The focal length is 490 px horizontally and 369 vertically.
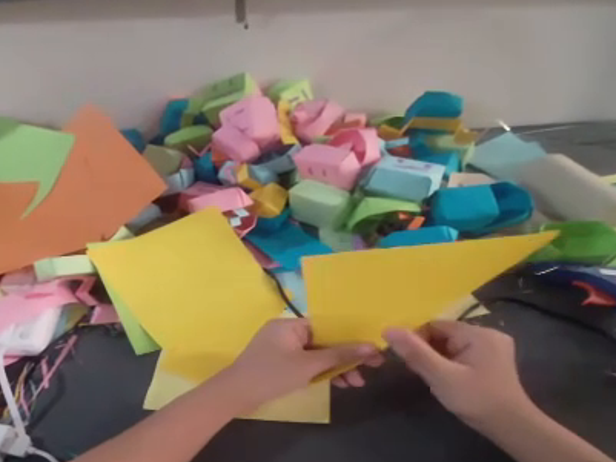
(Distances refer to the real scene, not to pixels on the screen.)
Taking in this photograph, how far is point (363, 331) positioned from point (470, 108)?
0.48m

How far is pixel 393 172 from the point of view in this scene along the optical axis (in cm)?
53.0

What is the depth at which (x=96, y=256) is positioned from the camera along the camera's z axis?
43.4 cm

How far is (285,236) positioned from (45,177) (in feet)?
1.02

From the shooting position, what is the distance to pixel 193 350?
40.9 cm

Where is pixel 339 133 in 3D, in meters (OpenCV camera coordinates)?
(0.025, -0.127, 0.580)

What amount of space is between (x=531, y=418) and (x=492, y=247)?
14.7 cm

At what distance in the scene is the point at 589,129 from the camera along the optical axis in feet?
2.53

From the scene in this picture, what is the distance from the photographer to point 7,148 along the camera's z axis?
0.64 m

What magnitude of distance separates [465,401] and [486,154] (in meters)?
0.49

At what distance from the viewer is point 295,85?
0.66 m

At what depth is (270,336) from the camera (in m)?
0.36

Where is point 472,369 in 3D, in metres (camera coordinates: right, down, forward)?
(0.107, 0.122, 0.335)

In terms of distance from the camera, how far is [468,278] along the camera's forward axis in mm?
343

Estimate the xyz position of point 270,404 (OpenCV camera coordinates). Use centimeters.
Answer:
(-2.4, 16.7, 33.4)

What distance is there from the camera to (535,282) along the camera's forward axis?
0.51 metres
